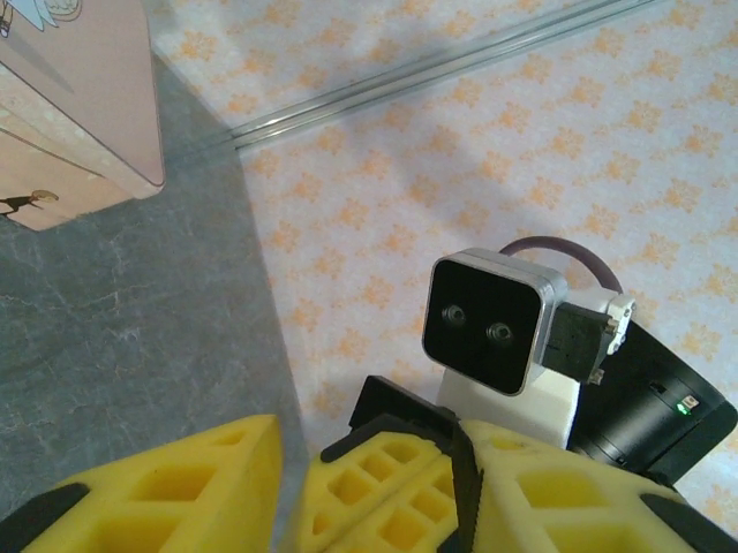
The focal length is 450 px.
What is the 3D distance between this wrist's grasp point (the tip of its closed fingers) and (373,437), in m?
0.057

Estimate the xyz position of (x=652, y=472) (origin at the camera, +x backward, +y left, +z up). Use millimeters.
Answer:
(-207, -133, -90)

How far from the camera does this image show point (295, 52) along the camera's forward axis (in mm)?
674

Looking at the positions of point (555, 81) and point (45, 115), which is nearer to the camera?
point (45, 115)

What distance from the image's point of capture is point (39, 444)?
0.240m

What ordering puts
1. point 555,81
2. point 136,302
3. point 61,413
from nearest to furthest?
point 61,413 < point 136,302 < point 555,81

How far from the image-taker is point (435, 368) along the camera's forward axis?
69.9cm

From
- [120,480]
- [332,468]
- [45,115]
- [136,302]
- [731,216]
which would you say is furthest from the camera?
[731,216]

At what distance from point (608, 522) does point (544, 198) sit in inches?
28.64

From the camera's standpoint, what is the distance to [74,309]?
0.295 meters

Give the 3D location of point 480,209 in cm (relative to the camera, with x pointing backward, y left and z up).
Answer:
(-73.3, -18.9, 11.1)

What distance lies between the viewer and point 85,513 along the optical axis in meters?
0.060

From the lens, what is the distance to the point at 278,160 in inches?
31.95

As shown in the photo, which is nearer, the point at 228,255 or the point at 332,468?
the point at 332,468

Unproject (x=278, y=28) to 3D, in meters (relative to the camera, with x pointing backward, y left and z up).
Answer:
(-0.621, 0.117, 0.344)

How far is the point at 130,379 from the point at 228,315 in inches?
8.13

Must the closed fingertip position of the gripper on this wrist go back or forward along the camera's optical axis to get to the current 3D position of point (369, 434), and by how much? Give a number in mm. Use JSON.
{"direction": "forward", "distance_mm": 55}

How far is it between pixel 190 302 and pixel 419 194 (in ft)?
1.431

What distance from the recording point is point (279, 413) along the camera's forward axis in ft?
1.922

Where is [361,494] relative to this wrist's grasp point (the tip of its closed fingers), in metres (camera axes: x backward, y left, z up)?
(-0.033, 0.002, -0.026)

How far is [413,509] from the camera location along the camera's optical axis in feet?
0.393

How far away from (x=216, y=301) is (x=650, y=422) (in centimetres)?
42.7

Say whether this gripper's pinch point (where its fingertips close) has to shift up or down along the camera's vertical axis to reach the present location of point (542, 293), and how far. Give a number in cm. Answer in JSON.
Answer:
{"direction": "up", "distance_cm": 3.0}

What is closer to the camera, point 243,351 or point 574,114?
point 243,351

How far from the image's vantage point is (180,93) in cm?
59.3

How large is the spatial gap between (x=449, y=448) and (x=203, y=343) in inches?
13.95

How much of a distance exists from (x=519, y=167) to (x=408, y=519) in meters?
0.706
